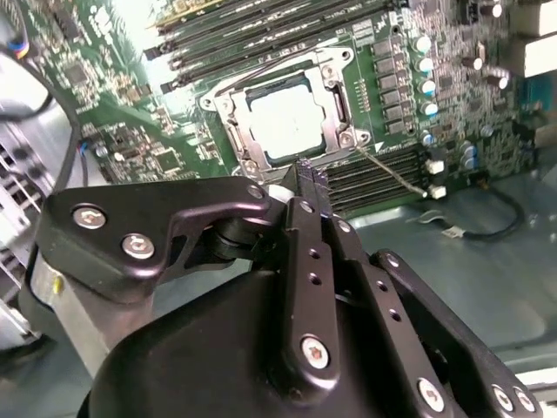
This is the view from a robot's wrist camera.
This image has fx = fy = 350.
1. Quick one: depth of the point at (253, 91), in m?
0.221 m
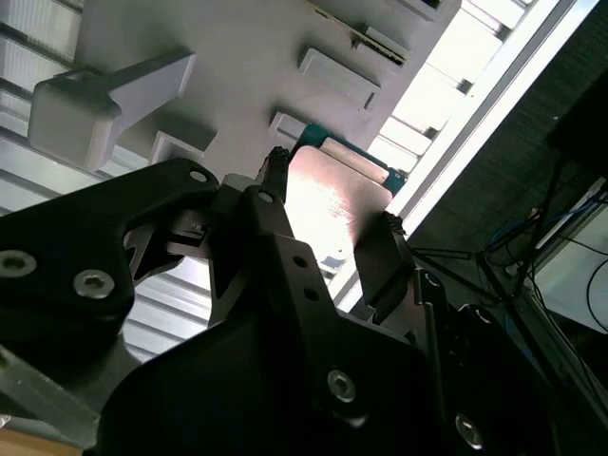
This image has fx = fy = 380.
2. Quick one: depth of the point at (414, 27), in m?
0.246 m
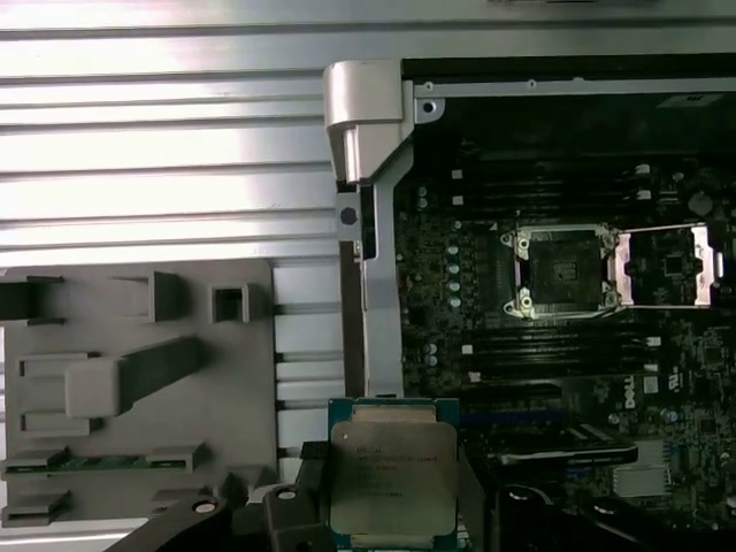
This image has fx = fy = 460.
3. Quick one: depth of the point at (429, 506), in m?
0.151 m
